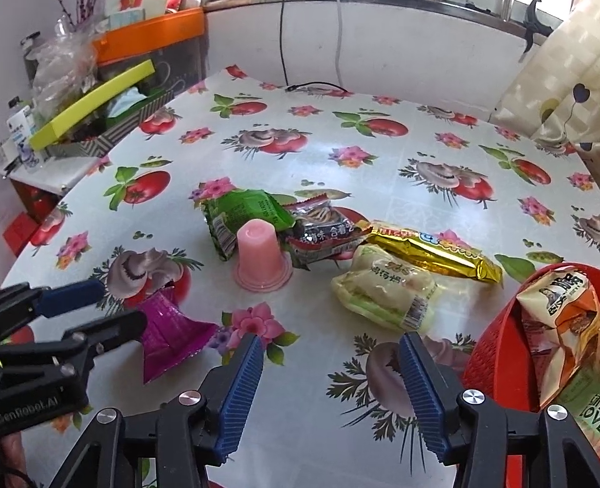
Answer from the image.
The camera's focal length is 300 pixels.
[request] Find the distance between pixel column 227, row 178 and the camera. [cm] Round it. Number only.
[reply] 33
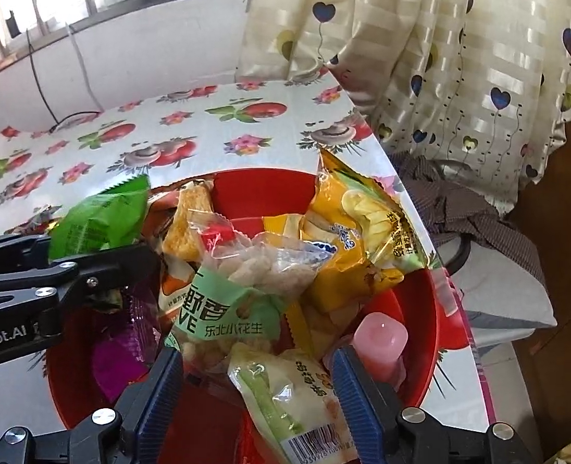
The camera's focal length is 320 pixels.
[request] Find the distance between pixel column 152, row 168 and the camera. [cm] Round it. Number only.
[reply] 36
